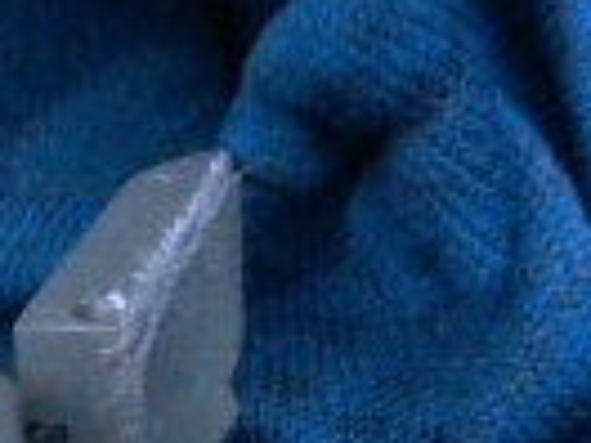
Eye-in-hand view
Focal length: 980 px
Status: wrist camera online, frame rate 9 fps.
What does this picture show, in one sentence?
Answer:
It is a blurry close-up of bunched blue knitted fabric with a pale grey, angular gripper part in front of it at the lower left.
What's the distance from my viewpoint to the blue knit located at column 454, row 29?
Answer:
About 10.4 cm.
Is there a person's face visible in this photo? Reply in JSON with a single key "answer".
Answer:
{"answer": "no"}
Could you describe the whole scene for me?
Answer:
A rumpled blue knitted fabric fills most of the view, with soft folds and dark shadows between them. At the lower left is a pale grey, angular piece with a rough, whitish ridge along it, probably part of the gripper. The image is close-up and rather blurry.
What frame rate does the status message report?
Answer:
The status message reports a frame rate of 9 fps.
